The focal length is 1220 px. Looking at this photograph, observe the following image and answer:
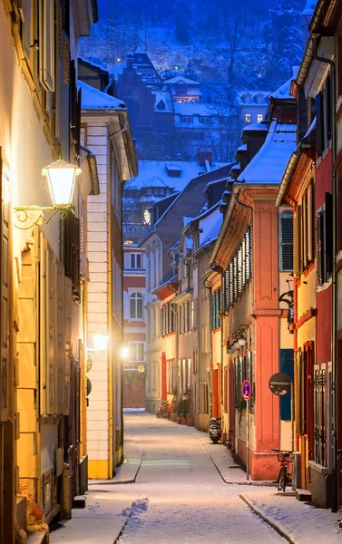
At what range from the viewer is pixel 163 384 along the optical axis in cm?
6919

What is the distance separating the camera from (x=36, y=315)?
12.3 m

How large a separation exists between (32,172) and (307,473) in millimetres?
10842

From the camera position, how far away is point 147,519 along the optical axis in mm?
17969

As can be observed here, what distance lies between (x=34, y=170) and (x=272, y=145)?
17.4m

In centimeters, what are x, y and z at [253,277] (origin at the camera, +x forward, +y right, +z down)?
(2753, 186, 13)

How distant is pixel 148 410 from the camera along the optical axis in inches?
3041

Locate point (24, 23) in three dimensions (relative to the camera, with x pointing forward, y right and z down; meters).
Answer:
(10.74, -1.29, -2.18)

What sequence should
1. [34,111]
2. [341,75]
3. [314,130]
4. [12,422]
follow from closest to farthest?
1. [12,422]
2. [34,111]
3. [341,75]
4. [314,130]

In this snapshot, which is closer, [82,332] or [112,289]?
[82,332]

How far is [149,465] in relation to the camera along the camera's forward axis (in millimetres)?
32219

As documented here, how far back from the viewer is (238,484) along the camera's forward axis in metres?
26.3

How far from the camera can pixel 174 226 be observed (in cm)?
7244

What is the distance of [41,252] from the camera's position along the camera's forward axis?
12422 mm

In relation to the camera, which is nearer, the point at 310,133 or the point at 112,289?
the point at 310,133

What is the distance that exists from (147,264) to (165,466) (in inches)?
1843

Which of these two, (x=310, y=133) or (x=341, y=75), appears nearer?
(x=341, y=75)

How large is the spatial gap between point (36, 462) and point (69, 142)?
675cm

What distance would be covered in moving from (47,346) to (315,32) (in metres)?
6.78

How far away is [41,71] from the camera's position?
12.3 metres

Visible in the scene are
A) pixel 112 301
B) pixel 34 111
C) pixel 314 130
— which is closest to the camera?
pixel 34 111

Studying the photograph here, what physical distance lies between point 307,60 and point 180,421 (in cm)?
4077

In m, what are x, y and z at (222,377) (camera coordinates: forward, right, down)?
(41.59, 1.76, 3.59)
